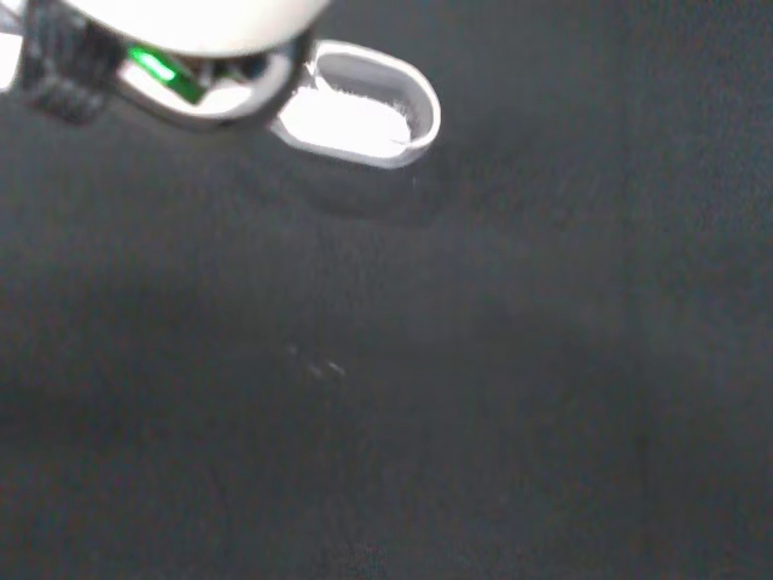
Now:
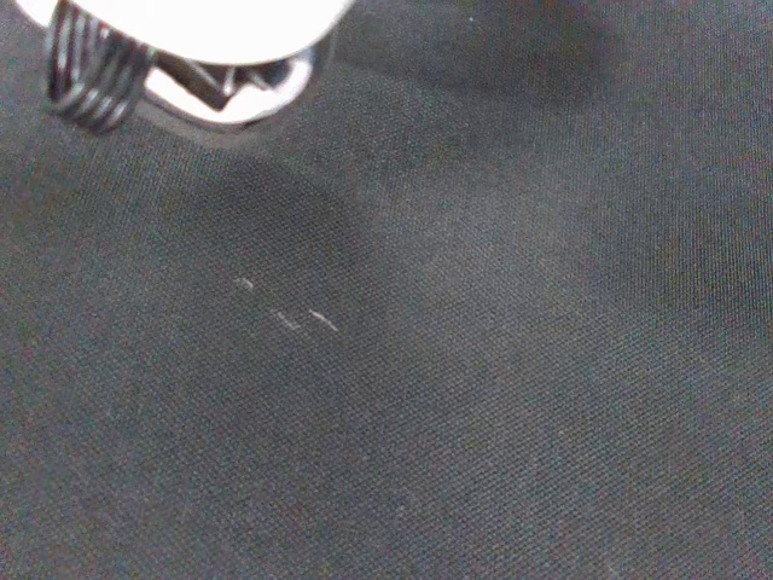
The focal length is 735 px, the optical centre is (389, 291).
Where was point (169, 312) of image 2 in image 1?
[253, 364]
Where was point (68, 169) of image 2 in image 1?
[188, 283]
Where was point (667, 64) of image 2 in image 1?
[544, 193]
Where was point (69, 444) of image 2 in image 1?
[205, 440]
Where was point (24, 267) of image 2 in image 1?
[170, 342]
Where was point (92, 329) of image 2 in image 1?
[211, 376]
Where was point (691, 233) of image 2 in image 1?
[558, 301]
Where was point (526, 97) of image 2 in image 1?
[456, 220]
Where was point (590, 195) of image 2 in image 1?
[496, 280]
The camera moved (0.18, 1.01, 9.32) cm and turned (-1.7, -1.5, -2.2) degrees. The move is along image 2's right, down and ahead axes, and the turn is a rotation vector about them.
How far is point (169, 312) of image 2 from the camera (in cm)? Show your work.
Same point in image 1: (253, 364)
Lens distortion: small
Corrected for the turn = (253, 364) rotated by (1.7, 1.5, 2.2) degrees = (271, 337)
Disparity in x = 271 - 169 = 102 px
Pixels from centre = 271 - 389 = -118 px
Depth = (focal length · move right - pixels from centre · move ahead) / disparity = (735 · 0.18 - (-118) · 9.32) / 102 = (132.3 - (-1099.76)) / 102 = 1232.06 / 102 = 12.1 cm
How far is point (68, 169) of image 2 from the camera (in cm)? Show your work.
Same point in image 1: (188, 283)
Lens distortion: small
Corrected for the turn = (188, 283) rotated by (1.7, 1.5, 2.2) degrees = (209, 254)
Disparity in x = 209 - 68 = 141 px
Pixels from centre = 209 - 389 = -180 px
Depth = (focal length · move right - pixels from centre · move ahead) / disparity = (735 · 0.18 - (-180) · 9.32) / 141 = (132.3 - (-1677.6)) / 141 = 1809.9 / 141 = 12.8 cm
